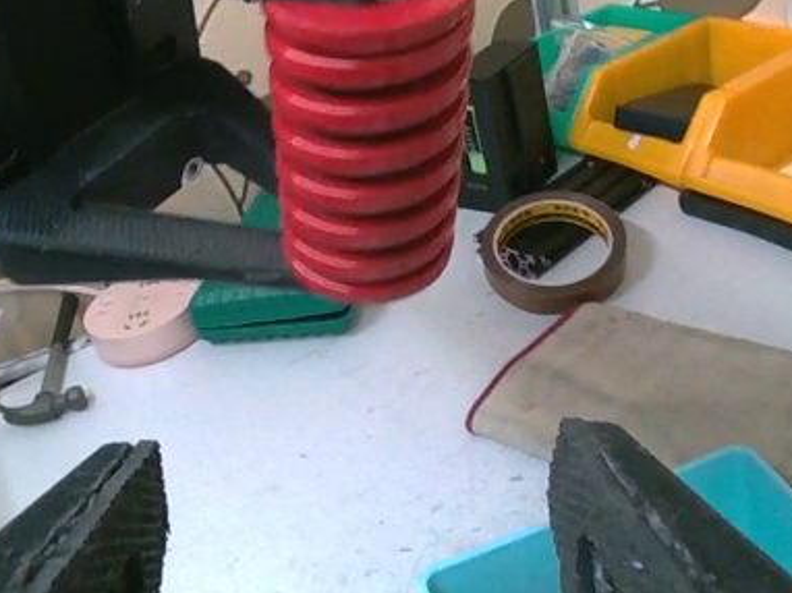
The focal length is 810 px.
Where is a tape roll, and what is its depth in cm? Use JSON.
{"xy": [552, 206], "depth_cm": 58.8}
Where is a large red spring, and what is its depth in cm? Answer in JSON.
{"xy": [368, 79], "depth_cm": 10.5}
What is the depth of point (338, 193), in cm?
11.6
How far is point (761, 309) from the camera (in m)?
0.488
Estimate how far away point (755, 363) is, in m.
0.433
